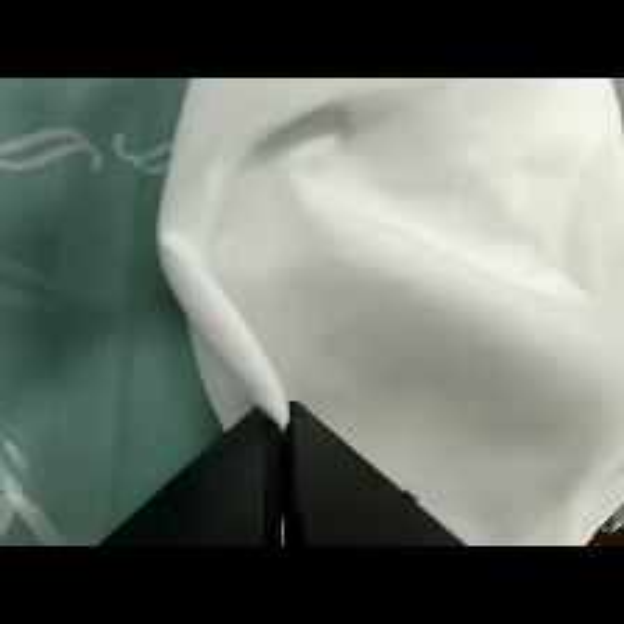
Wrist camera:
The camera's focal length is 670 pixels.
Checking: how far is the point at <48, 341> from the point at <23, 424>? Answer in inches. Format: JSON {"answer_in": 0.8}
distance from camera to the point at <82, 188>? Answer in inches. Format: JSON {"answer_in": 6.0}
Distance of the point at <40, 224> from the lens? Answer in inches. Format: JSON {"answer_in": 5.9}
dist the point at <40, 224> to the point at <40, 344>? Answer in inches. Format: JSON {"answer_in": 1.1}
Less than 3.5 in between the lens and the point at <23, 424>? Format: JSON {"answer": false}
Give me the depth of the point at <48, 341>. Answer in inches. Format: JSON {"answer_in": 6.2}
